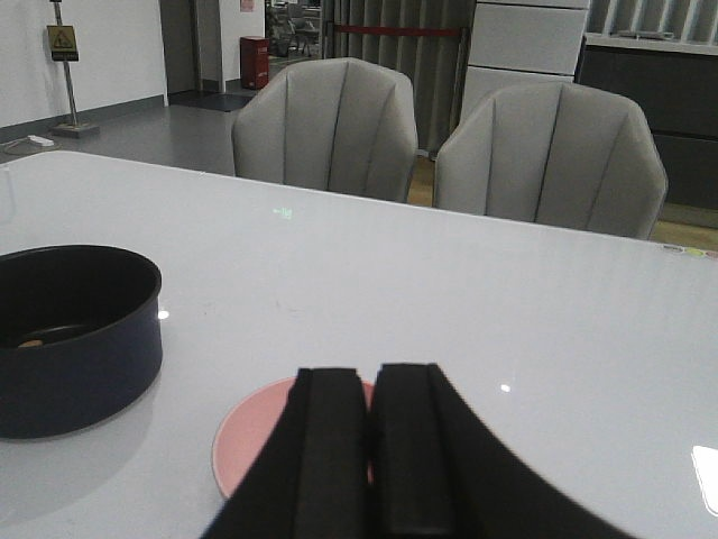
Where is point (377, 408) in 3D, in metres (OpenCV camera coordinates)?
(0.004, 0.026, 0.096)

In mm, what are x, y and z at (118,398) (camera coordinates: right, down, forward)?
(-187, 111, 437)

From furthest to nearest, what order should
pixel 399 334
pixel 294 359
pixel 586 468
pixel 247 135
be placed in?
pixel 247 135, pixel 399 334, pixel 294 359, pixel 586 468

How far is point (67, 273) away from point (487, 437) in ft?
1.735

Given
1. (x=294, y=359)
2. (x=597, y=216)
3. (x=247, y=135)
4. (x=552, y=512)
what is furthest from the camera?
(x=247, y=135)

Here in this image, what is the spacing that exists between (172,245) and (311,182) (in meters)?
0.813

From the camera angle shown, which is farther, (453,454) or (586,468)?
(586,468)

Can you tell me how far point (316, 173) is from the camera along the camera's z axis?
4.973 feet

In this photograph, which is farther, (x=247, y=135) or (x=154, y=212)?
(x=247, y=135)

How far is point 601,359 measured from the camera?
0.561m

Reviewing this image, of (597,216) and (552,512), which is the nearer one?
(552,512)

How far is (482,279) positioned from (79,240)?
21.08 inches

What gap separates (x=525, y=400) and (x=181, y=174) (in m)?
0.763

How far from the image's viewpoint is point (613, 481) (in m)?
0.416

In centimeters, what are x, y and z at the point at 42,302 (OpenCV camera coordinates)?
(-29.2, 4.3, 51.8)

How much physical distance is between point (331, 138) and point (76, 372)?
1.174 metres

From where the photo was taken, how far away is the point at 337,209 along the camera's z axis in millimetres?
910

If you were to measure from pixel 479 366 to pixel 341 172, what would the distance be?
103.1 cm

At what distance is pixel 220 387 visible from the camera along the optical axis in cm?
48.1

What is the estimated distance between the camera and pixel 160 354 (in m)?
0.493

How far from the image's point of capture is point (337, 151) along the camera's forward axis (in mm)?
1495

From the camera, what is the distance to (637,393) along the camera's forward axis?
51.5 centimetres

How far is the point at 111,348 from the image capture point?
411 mm
